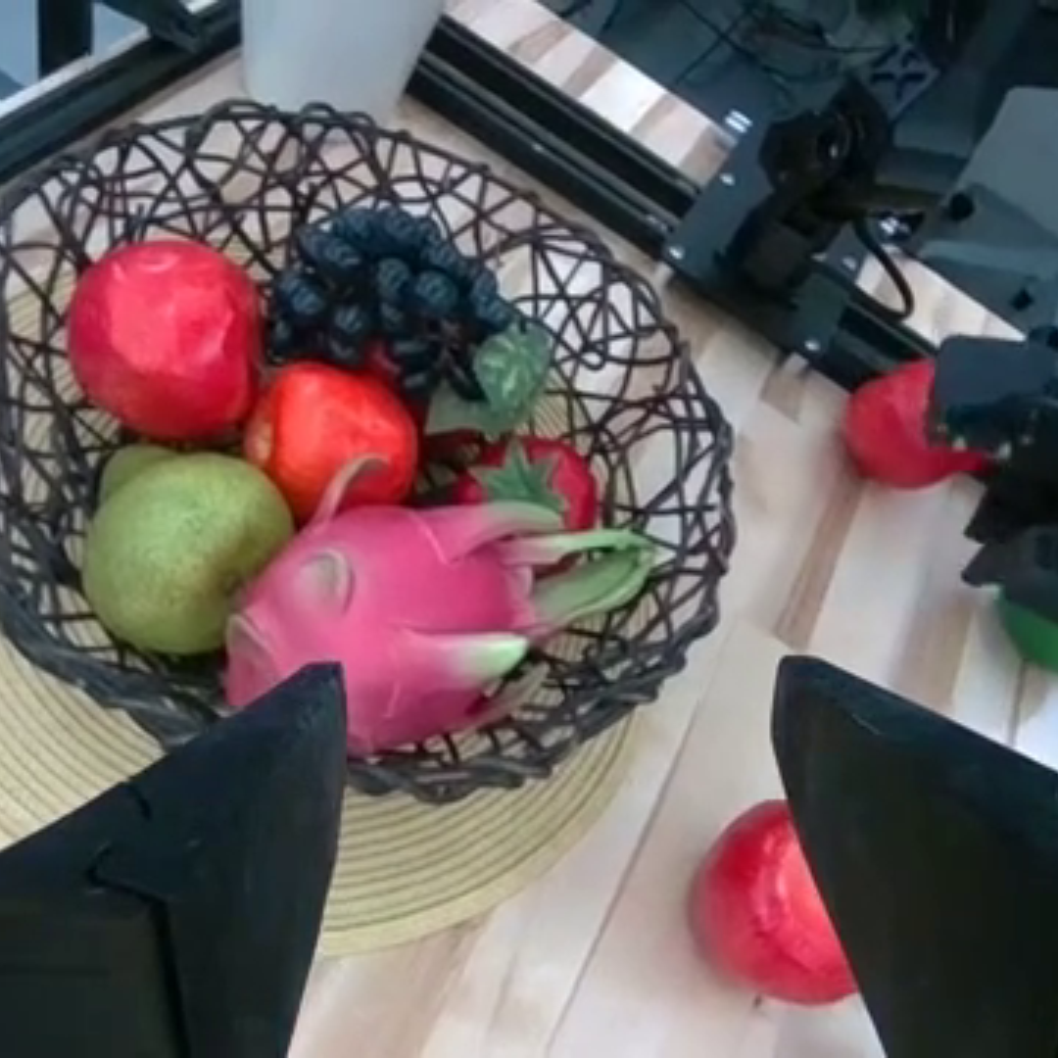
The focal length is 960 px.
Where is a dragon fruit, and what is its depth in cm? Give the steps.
Pixel: (421, 618)
Opposite edges: (394, 744), (465, 508)
Size in pixels = sqrt((465 - 394)**2 + (744 - 508)**2) = 246 px
Real size ~ 8.7 cm
Depth = focal length * real size / size in pixels = 960 * 8.7 / 246 = 34.0 cm
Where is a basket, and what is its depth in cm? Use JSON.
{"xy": [333, 442], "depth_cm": 38.6}
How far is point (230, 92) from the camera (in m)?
0.576
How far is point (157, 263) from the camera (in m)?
0.370
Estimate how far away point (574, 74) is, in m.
0.719
